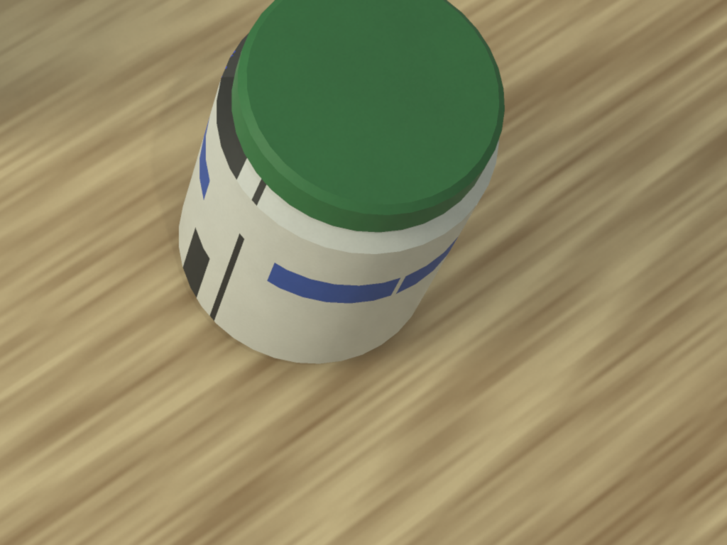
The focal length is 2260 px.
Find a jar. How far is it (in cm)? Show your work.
Pixel: (339, 172)
Endpoints: (204, 132), (471, 212)
Apparent size = √((471 - 204)² + (212 - 132)²) = 279 px
True size ≈ 7.5 cm
Depth = focal length · true size / apparent size = 2260 · 7.5 / 279 = 60.8 cm
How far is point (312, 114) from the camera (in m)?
0.572
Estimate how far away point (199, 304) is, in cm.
66.3
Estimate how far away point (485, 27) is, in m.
0.718
